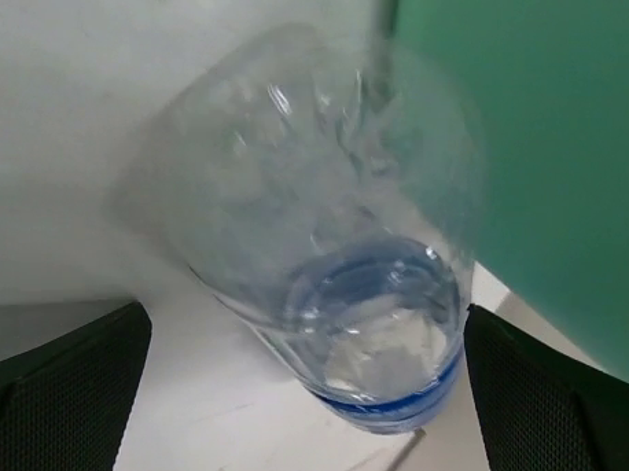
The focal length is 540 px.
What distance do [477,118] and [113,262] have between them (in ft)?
0.320

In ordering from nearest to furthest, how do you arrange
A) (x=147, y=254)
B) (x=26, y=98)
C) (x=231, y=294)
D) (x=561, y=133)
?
(x=26, y=98) < (x=561, y=133) < (x=147, y=254) < (x=231, y=294)

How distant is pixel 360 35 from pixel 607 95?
66mm

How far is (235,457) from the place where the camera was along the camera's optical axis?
0.270 meters

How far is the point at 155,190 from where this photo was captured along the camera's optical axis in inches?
5.00

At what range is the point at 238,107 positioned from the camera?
12.9 cm

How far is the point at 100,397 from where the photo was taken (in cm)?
11.9

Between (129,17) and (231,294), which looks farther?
(231,294)

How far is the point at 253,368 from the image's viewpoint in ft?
0.727

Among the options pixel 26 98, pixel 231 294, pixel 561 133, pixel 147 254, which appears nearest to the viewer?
pixel 26 98

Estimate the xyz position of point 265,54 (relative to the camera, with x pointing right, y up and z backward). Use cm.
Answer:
(-1.1, 4.2, -12.6)

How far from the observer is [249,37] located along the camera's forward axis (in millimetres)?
119

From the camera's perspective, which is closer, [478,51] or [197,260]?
[478,51]

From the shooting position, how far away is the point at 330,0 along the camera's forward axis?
0.129m

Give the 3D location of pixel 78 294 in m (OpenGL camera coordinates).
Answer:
(-0.057, -0.014, -0.129)

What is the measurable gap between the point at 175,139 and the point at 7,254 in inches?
1.65

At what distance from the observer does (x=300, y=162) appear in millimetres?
145

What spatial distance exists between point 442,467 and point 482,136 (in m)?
0.582

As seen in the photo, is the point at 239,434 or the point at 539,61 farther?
the point at 239,434

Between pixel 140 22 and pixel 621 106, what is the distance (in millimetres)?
90

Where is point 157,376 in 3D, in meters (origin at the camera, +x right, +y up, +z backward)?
(-0.051, -0.046, -0.175)

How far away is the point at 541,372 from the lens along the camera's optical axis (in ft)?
0.315

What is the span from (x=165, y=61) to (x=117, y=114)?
0.014 meters
